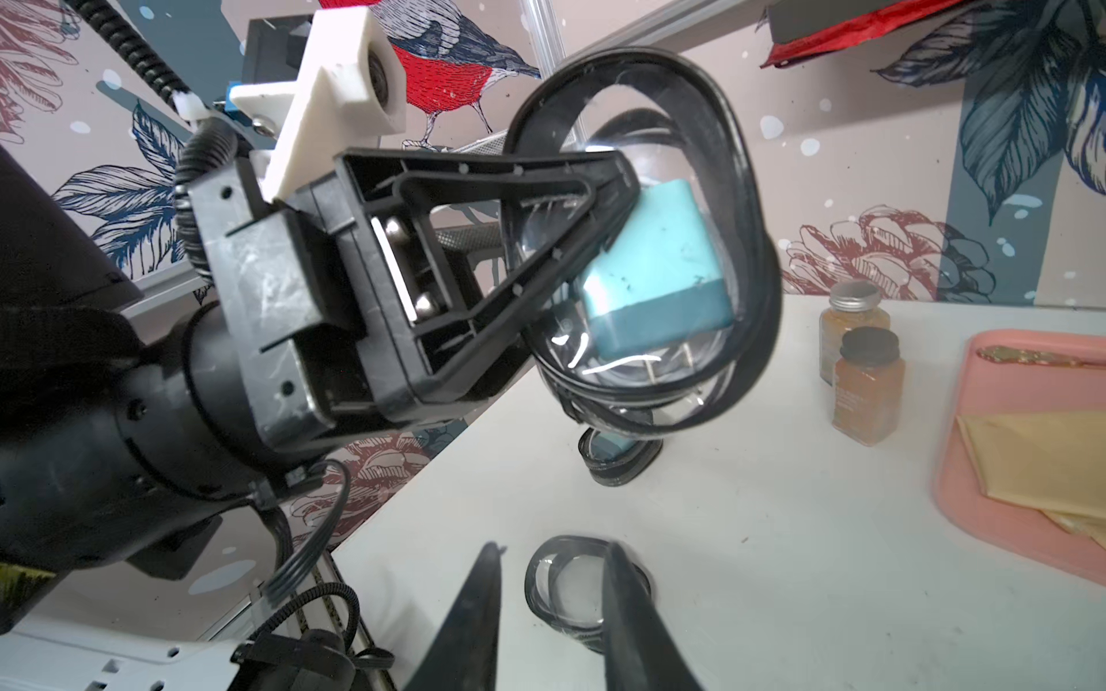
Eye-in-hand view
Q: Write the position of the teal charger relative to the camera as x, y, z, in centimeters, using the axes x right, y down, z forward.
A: [3.0, -1.8, 11.0]
